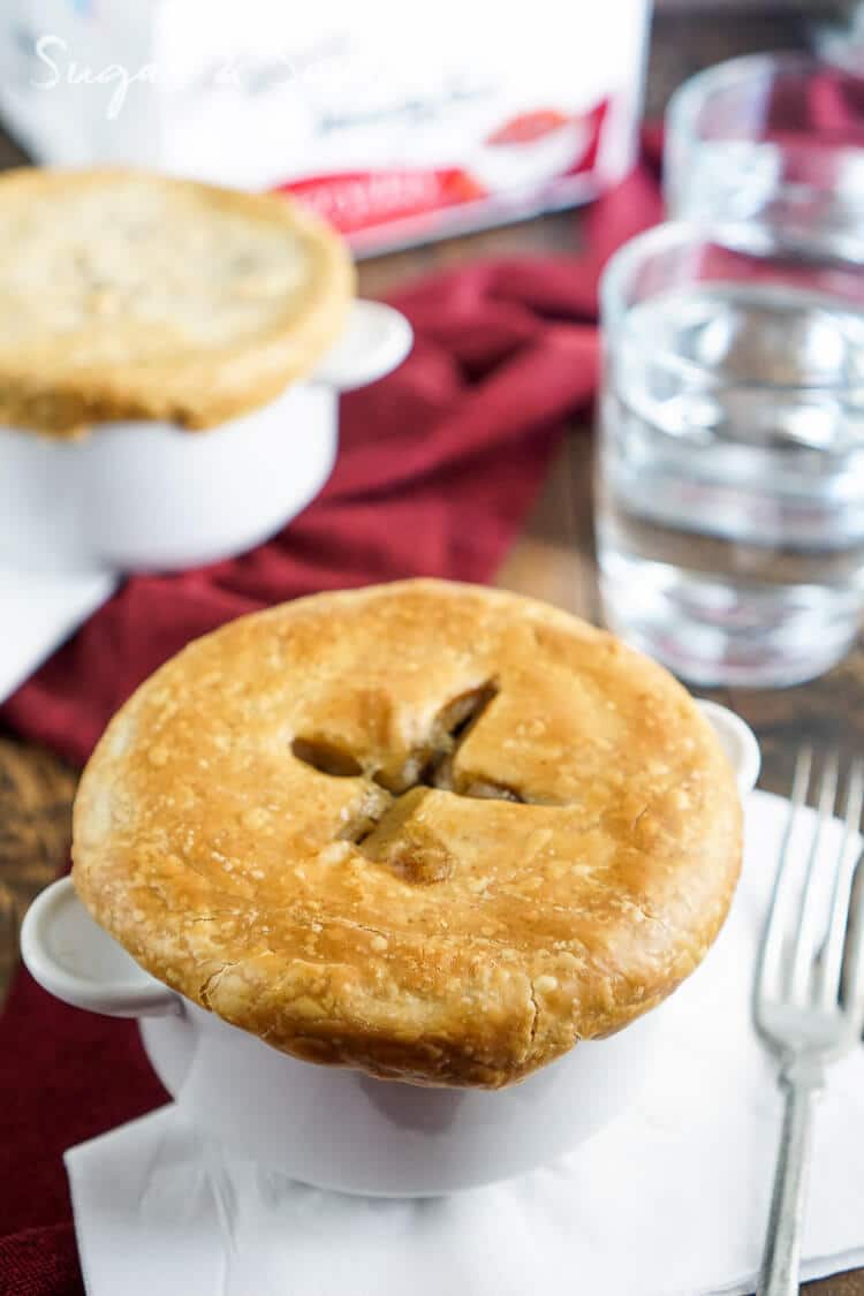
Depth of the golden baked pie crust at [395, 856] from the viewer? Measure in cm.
43.4cm

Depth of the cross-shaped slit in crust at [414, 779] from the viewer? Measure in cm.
46.2cm

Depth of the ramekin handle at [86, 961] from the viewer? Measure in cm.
43.6cm

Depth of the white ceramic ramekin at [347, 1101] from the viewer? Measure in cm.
41.4cm

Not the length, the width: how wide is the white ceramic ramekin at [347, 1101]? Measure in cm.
11.4cm

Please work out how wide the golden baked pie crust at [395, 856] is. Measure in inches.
5.0in

